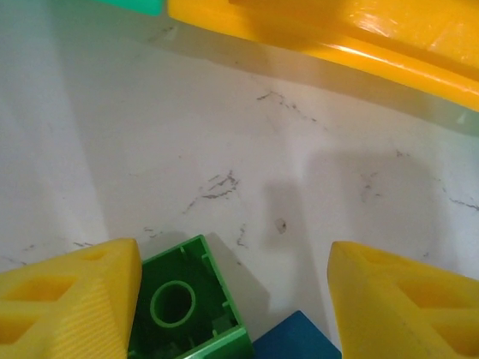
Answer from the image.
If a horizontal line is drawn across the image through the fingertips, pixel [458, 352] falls below it.
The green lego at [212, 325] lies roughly 1.9 centimetres from the fingertips.
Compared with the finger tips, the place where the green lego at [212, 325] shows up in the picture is lower.
